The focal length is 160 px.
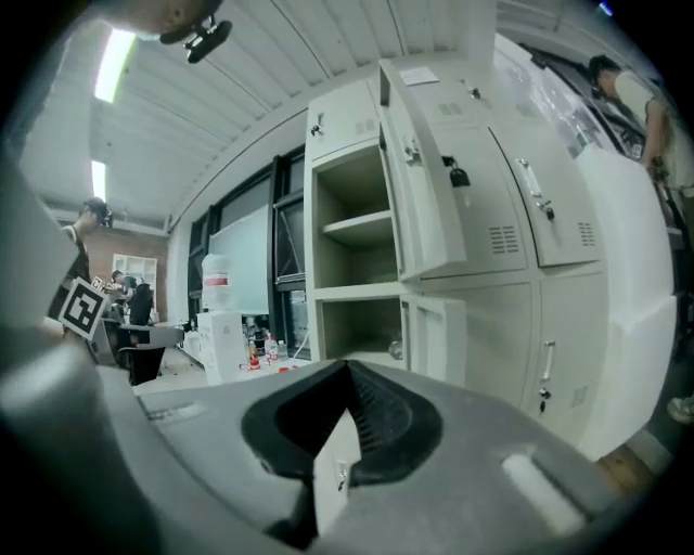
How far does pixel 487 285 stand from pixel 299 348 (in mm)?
1666

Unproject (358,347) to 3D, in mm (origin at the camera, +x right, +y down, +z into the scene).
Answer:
(46, 284, 635)

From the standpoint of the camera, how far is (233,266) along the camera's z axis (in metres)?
1.303

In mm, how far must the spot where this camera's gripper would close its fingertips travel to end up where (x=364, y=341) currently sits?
653

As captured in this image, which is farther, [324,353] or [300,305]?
[300,305]

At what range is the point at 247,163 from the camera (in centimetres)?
166.0

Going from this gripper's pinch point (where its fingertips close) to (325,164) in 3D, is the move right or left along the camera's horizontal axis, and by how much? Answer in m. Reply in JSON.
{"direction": "left", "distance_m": 0.066}

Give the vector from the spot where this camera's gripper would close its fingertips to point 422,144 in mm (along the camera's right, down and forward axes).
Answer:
(91, -203, 38)

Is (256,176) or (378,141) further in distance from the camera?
(256,176)

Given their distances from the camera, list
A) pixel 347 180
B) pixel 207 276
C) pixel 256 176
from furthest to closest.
pixel 256 176 > pixel 207 276 > pixel 347 180

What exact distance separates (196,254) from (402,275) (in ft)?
12.387

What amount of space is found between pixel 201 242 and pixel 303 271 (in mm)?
2764

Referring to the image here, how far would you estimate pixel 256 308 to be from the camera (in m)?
1.728

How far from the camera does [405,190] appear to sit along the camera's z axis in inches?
10.16

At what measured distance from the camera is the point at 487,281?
30.1 centimetres

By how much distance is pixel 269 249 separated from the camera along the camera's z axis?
4.942 ft

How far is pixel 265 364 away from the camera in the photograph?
40.87 inches

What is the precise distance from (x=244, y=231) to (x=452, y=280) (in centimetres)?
230.9

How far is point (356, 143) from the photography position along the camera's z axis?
1.467 feet

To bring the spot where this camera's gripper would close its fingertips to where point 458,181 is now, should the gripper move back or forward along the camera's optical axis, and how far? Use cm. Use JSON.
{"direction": "forward", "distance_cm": 5.0}

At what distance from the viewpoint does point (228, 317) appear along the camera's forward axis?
45.07 inches

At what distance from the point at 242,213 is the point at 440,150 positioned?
8.405 feet

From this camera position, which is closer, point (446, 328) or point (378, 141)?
point (446, 328)

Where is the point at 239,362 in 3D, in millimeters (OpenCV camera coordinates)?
(-917, 723, 1155)

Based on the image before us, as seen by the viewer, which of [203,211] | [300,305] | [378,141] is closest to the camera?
[378,141]

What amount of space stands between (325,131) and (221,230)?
2569 millimetres

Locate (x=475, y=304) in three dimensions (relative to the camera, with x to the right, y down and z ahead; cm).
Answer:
(28.8, 5.9, 31.0)
